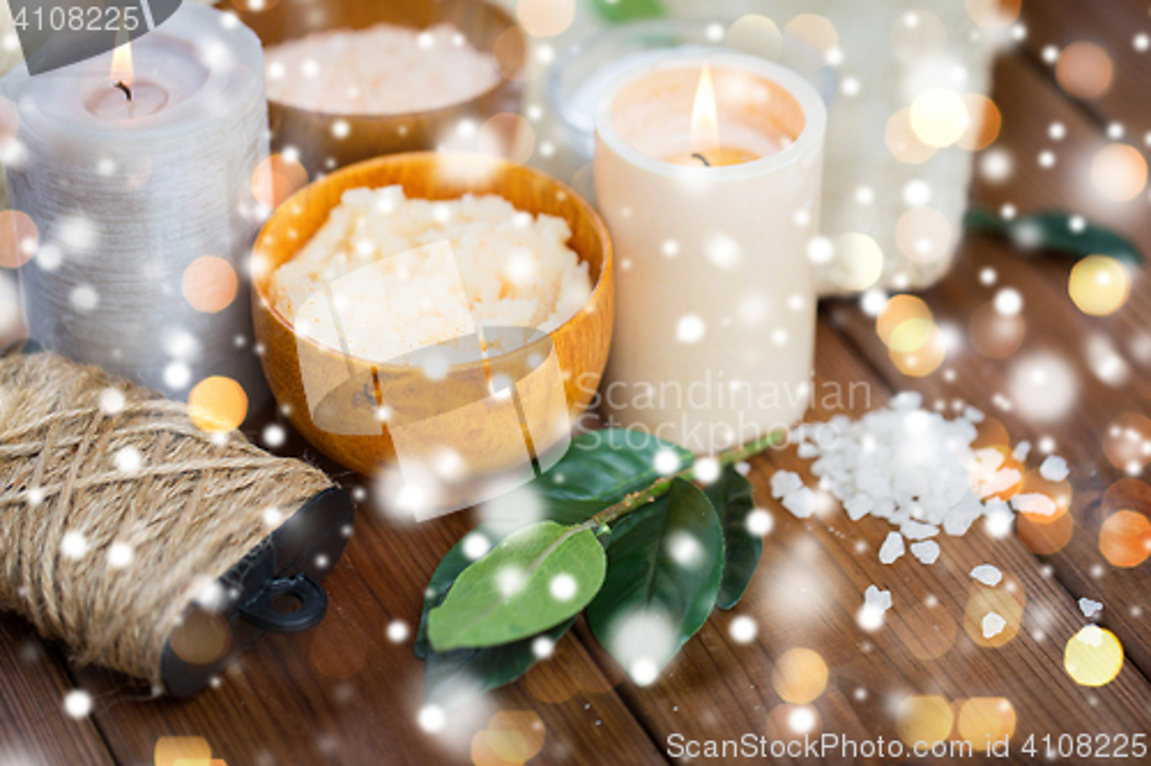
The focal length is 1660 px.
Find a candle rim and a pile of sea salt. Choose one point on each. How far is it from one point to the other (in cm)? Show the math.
Candle rim: at (717, 63), depth: about 52.8 cm
Pile of sea salt: at (912, 477), depth: about 51.9 cm
Difference across the image: about 14.5 cm
Depth difference = 52.8 - 51.9 = 0.9 cm
Straight-line distance = sqrt(difference across the image^2 + depth difference^2) = sqrt(14.5^2 + 0.9^2) = 14.5 cm
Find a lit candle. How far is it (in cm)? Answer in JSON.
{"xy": [710, 244], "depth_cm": 50.0}
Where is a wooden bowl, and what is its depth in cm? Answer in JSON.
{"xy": [410, 383], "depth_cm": 46.6}
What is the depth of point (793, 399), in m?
0.544
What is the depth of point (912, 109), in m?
0.567
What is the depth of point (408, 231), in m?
0.522
